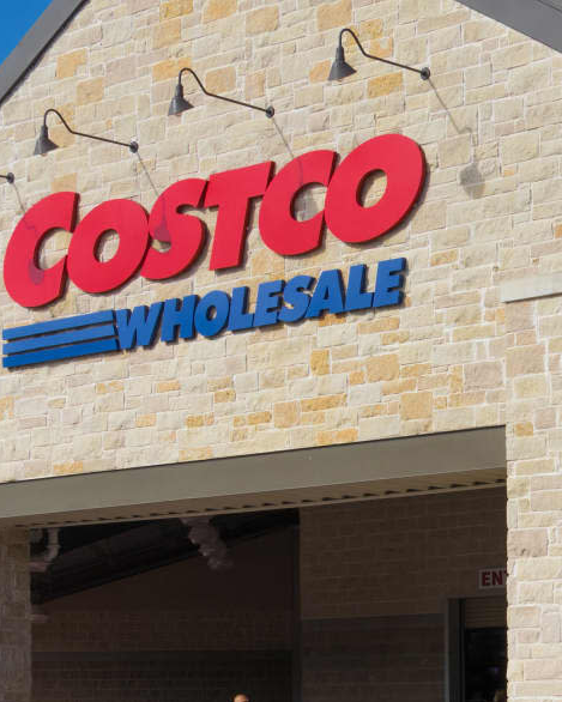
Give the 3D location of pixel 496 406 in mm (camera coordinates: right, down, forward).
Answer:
(1885, 487, 16829)

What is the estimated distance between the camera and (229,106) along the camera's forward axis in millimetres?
19432

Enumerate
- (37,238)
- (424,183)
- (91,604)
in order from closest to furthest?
(424,183), (37,238), (91,604)

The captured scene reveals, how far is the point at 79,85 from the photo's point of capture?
20949 mm

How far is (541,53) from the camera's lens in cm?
1692

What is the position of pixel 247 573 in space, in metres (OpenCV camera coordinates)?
(-0.51, 3.40, 29.44)

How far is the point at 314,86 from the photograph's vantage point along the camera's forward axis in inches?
735

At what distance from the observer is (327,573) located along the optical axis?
995 inches

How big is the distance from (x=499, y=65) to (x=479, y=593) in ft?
27.4

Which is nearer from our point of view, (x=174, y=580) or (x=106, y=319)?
(x=106, y=319)

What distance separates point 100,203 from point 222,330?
233cm

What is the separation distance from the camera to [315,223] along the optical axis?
18.4 m

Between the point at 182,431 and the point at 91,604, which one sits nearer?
the point at 182,431

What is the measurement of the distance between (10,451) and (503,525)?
6046 millimetres

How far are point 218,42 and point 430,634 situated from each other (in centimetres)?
840

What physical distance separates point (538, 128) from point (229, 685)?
14693 mm

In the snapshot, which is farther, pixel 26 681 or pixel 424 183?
pixel 26 681

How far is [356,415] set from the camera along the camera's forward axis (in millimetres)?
17866

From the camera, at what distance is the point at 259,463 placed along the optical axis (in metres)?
18.6

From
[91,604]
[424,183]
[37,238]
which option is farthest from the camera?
[91,604]

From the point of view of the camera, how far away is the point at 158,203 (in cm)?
1990

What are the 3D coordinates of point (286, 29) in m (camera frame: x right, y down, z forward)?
(0.06, -3.18, 19.01)

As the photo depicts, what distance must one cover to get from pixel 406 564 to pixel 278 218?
7.04m
